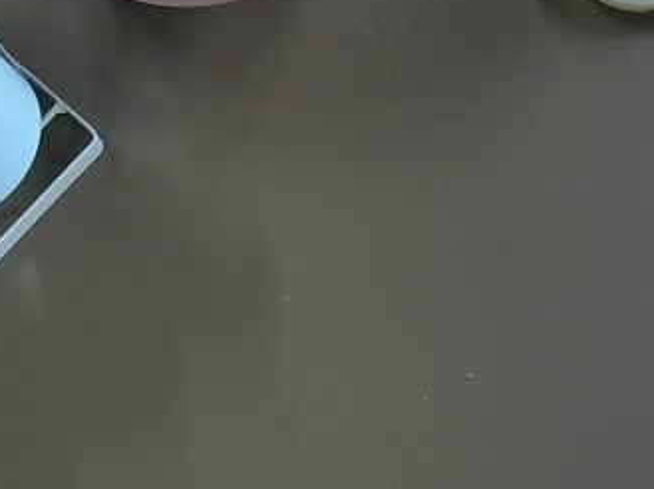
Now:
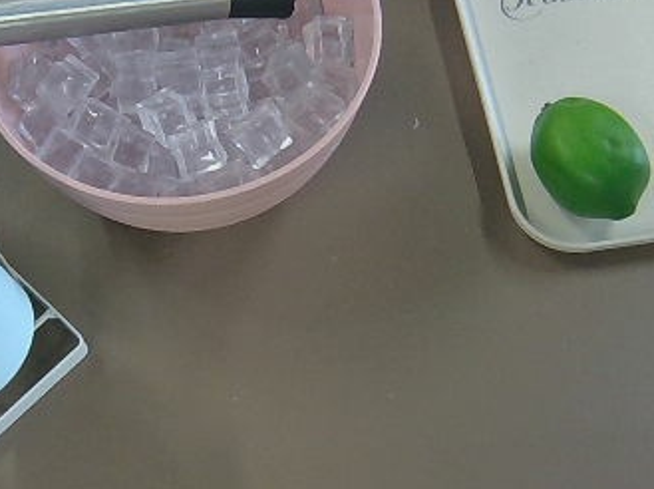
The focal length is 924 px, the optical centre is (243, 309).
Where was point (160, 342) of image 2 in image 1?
[180, 134]
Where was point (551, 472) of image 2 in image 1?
[606, 256]
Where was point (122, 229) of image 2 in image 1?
[130, 6]
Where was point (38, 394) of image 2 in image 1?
[54, 196]
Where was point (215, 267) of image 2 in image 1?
[236, 46]
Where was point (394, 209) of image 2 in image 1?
out of view
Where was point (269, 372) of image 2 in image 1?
[300, 161]
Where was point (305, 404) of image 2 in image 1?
[339, 194]
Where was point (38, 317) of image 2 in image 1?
[46, 111]
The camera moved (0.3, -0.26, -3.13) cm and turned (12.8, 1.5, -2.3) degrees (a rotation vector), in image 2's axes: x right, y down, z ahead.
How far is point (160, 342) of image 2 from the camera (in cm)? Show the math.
In image 1: (180, 134)
Lens distortion: small
With the camera's turn undone = (180, 134) rotated by (-12.8, -1.5, 2.3) degrees = (160, 339)
Shift in y = 339 - 342 = -3 px, too small to triangulate
Estimated depth ≈ 48.3 cm
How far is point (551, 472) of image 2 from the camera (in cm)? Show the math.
In image 1: (606, 256)
Lens distortion: small
With the camera's turn undone = (606, 256) rotated by (-12.8, -1.5, 2.3) degrees = (581, 478)
Shift in x = 581 - 551 = 30 px
Pixels from centre = 581 - 243 = 338 px
Depth = (focal length · move right - pixels from centre · move ahead) / shift = (924 · 0.3 - 338 · (-3.13)) / 30 = (277.2 - (-1057.94)) / 30 = 1335.14 / 30 = 44.5 cm
